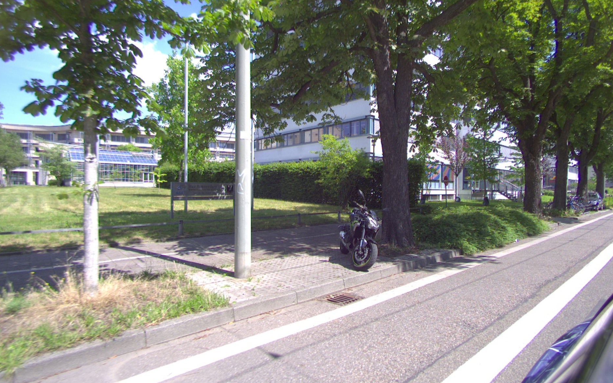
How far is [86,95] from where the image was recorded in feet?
12.0

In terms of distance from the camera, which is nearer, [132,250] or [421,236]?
[132,250]

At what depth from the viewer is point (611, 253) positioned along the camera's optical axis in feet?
25.5

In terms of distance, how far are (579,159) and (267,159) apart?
92.5ft

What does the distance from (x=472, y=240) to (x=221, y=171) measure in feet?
89.5

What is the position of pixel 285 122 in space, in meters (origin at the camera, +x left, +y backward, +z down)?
(0.63, -9.61, -1.98)

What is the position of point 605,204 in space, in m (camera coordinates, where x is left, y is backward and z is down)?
(-25.78, -28.44, 1.04)

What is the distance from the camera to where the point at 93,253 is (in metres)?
6.89

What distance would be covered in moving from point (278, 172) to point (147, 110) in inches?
822

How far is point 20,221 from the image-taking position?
34.3ft

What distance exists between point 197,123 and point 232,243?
3.93 m

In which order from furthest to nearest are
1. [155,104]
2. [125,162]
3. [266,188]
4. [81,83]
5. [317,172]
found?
[125,162] > [266,188] > [317,172] > [155,104] > [81,83]

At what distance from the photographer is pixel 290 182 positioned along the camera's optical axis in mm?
25015

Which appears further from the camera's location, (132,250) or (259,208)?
(259,208)

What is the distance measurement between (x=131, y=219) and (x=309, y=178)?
1308 centimetres

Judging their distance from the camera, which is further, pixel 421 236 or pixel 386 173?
pixel 421 236

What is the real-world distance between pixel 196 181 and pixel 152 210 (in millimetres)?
22454

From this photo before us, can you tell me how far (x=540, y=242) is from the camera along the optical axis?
9845 mm

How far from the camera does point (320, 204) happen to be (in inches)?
883

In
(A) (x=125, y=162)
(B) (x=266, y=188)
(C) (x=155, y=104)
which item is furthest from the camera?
(A) (x=125, y=162)

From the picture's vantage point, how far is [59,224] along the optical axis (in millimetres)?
10224

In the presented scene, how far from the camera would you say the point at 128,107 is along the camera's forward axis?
4.12 metres

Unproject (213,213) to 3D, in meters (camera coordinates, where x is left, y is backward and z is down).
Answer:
(4.31, -14.92, 0.99)
